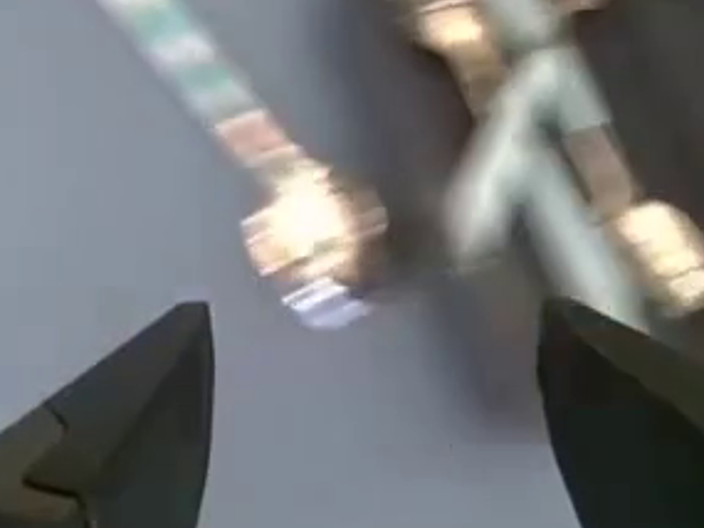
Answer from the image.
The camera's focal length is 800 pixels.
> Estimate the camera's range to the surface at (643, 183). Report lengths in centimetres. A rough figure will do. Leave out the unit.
30
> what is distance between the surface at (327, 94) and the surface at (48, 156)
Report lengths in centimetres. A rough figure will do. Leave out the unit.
10
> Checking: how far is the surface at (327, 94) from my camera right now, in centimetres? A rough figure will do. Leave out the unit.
28
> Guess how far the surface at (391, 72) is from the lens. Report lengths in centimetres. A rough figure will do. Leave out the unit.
29
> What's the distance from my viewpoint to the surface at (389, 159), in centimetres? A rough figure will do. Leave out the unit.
28
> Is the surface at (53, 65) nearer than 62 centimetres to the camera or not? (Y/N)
Y.
